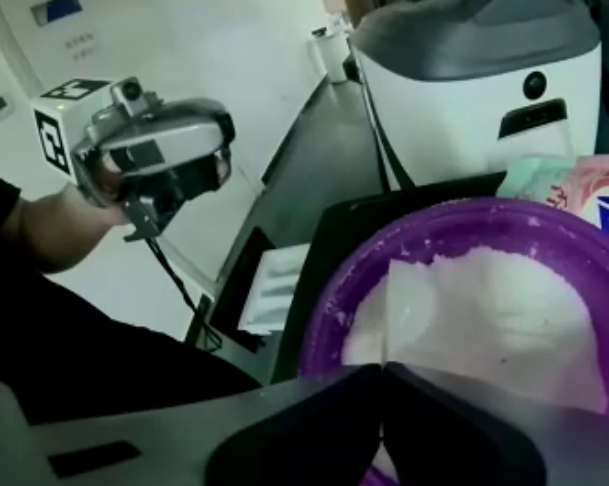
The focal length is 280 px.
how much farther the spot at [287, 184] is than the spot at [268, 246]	1.95 metres.
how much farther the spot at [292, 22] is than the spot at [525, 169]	3.02 metres.
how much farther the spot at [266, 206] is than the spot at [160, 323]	0.82 metres.
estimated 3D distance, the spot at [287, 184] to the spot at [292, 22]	2.59 metres.
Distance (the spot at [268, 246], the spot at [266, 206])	1.91 metres.
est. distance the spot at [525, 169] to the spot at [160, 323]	1.84 metres.
